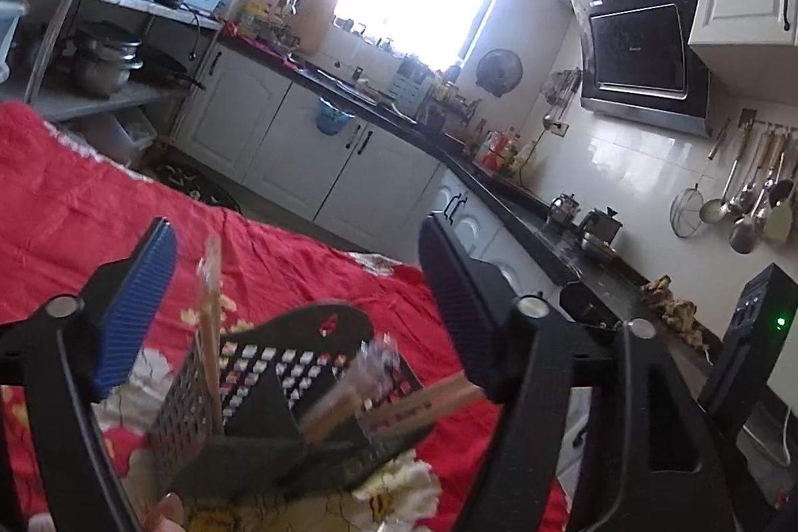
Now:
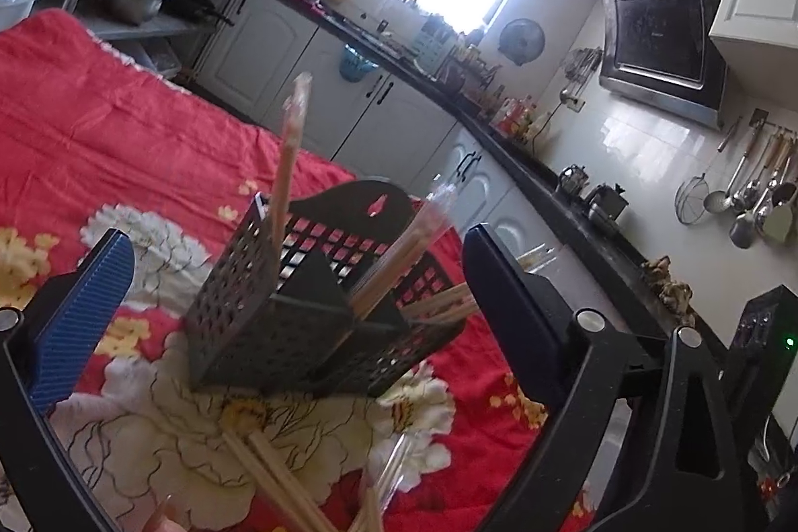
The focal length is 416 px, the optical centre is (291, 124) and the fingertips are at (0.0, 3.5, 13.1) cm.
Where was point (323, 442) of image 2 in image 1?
out of view
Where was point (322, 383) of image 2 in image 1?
[291, 487]
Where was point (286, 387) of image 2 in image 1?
[256, 492]
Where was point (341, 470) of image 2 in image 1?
out of view
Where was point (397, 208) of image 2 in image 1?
[351, 321]
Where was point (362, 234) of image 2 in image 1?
[317, 350]
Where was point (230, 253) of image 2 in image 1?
[177, 385]
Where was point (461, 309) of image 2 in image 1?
[431, 412]
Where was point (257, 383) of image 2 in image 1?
[224, 493]
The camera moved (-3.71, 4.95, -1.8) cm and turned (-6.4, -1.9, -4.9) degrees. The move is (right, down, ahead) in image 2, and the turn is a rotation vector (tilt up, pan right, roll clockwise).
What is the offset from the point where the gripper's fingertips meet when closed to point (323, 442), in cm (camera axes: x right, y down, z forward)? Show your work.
Same point in image 1: out of view, so can't triangulate
Depth by eye ≈ 22.5 cm
Right of the camera ≈ 2.2 cm
Down from the camera ≈ 22.1 cm
Offset = (right, down, depth) - fingertips = (2.2, 22.1, 22.5) - (0.0, 3.5, 13.1) = (2.2, 18.6, 9.4) cm
Between the fingers? no
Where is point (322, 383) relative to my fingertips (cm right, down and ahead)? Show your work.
Same point in image 1: (291, 487)
Lens distortion: too large to triangulate
Depth by eye ≈ 26.1 cm
Right of the camera ≈ 2.3 cm
Down from the camera ≈ 18.9 cm
Offset = (right, down, depth) - fingertips = (2.3, 18.9, 26.1) - (0.0, 3.5, 13.1) = (2.3, 15.4, 13.0) cm
Between the fingers? no
